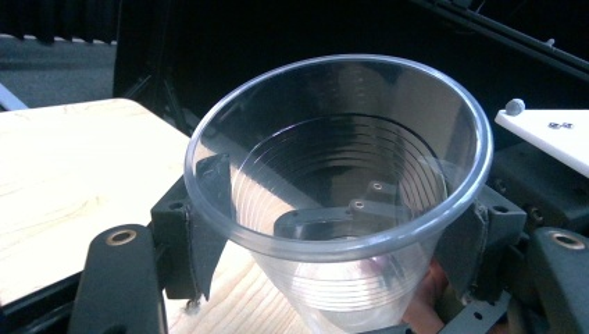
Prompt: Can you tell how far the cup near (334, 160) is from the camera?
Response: 15.1 cm

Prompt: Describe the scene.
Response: A clear plastic cup is held between the dark jaws of a gripper, seen from above at an angle. Below and to the left is a pale wooden surface, with a dark background behind it. A white flat piece with a small round knob at its corner is visible on the right.

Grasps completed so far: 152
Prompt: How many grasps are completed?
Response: So far, 152 grasps have been completed.

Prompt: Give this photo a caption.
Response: A clear plastic cup in a gripper's grasp.

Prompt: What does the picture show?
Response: The picture shows a clear plastic cup between the black jaws of a gripper, above a light wooden surface.

